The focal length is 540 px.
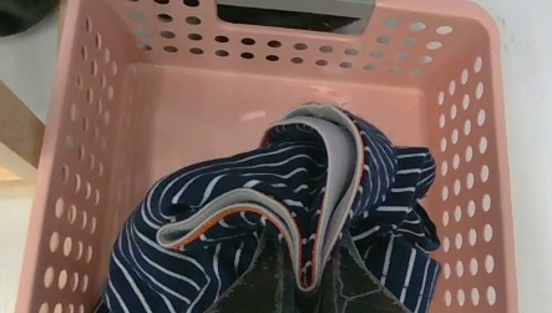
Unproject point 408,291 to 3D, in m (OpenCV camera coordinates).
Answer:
(0.033, 0.033, 0.130)

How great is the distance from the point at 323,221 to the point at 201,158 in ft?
0.668

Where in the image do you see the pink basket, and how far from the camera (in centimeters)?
(492, 171), 25.3 centimeters

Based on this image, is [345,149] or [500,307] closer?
[345,149]

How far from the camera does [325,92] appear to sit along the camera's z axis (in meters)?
0.340

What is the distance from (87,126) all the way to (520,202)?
26.0cm

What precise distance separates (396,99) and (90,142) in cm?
18.5

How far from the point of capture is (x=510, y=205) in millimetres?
244

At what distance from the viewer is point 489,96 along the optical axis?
26.4cm

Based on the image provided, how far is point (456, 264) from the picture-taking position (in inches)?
11.09

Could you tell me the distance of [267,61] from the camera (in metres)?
0.324

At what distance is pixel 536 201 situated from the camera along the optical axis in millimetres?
335

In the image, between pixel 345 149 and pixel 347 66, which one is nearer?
pixel 345 149

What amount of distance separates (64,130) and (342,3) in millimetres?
144

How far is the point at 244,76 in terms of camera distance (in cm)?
33.8

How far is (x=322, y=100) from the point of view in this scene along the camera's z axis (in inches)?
13.31

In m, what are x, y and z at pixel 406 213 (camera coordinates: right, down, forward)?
(0.036, 0.016, 0.144)

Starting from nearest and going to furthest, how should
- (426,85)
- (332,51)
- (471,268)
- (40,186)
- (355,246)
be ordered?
(355,246), (40,186), (471,268), (332,51), (426,85)
